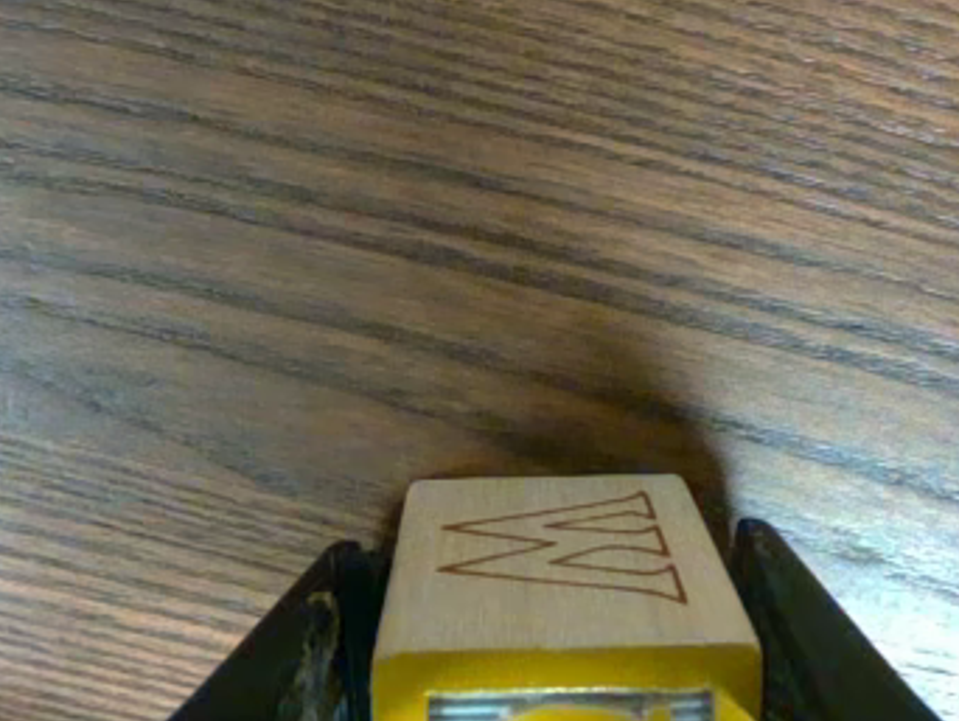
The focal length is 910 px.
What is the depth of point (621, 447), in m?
0.098
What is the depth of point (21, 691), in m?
0.102
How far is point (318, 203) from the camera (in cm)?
9.2
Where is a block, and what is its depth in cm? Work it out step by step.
Position in the image: (565, 643)
Opposite edges: (382, 624), (750, 624)
Size in pixels = 750 - 382 = 368 px
True size ≈ 2.9 cm
Depth = focal length * true size / size in pixels = 910 * 2.9 / 368 = 7.2 cm
